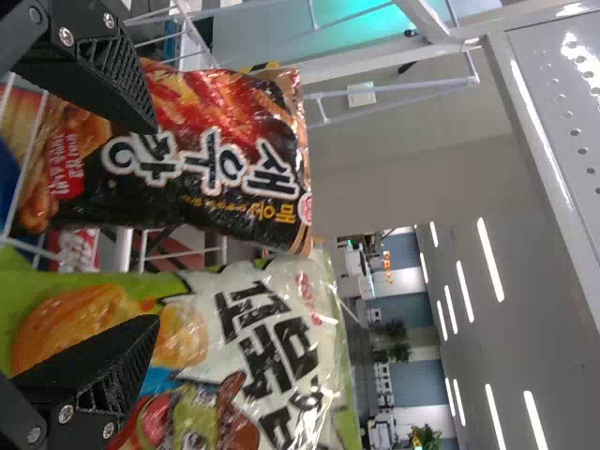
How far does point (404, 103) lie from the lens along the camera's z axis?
141.4 cm

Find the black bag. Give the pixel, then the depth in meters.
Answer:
(225, 150), 0.261 meters

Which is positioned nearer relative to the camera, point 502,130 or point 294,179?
point 294,179

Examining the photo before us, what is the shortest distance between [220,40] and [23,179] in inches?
78.57

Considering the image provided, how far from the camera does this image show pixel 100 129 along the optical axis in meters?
0.241

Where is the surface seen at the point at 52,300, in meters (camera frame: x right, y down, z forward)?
(-0.140, 0.044, 0.205)

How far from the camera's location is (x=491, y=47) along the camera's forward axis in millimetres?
309

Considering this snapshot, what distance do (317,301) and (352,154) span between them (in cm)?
131.0

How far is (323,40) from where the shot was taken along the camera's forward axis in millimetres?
1752

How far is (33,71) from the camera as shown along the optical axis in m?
0.114

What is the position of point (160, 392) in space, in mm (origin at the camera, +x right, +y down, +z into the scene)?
(-77, 91, 196)

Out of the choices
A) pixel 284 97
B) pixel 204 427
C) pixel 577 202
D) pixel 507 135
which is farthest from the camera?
pixel 507 135

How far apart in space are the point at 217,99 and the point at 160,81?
0.040 metres

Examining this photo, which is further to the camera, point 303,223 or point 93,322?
point 303,223

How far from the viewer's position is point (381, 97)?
59.37 inches

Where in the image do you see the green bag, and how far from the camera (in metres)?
[272, 348], 0.228 metres

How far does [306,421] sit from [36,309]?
0.163m

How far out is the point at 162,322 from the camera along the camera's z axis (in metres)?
0.220

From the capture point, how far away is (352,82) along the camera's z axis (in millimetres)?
1599
